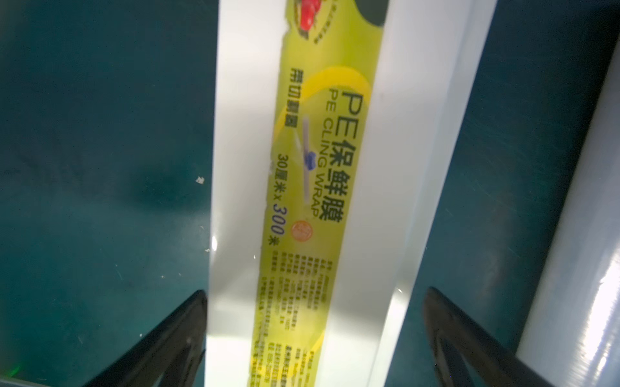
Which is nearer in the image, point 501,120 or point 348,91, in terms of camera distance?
point 348,91

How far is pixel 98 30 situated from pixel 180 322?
0.204 meters

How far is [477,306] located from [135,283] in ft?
1.010

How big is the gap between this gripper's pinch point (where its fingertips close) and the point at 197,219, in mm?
135

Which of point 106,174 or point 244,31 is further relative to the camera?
point 106,174

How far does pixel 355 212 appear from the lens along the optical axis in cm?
8.7

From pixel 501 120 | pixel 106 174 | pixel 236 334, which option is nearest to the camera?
pixel 236 334

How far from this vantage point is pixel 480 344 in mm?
65

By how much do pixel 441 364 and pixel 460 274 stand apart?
122mm

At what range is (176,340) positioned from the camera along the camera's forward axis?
0.077 meters

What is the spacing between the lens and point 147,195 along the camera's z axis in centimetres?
18.4

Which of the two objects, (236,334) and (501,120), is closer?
(236,334)

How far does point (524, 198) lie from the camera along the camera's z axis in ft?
0.533

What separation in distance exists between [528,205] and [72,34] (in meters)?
0.361

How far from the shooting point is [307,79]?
77mm

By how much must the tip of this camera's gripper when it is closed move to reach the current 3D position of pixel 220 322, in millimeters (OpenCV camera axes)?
(-40, 5, 1)

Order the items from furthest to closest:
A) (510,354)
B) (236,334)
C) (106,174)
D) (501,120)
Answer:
(106,174) > (501,120) > (236,334) > (510,354)

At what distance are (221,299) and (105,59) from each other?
0.624 ft

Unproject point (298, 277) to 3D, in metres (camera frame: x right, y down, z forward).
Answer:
(-0.004, 0.035, 0.092)

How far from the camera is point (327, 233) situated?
88 millimetres

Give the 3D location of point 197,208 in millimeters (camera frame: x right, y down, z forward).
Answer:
(-94, 16, 184)

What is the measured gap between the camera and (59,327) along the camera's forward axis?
0.722 feet

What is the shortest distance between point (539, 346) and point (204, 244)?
273mm

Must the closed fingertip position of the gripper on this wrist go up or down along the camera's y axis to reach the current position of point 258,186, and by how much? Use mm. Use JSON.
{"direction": "up", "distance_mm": 51}

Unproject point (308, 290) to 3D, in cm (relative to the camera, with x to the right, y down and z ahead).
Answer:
(0.0, 4.1, 9.3)

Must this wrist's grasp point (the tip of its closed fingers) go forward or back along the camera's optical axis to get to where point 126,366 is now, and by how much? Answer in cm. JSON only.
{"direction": "back", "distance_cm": 3.4}

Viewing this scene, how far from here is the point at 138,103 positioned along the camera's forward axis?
6.64 inches
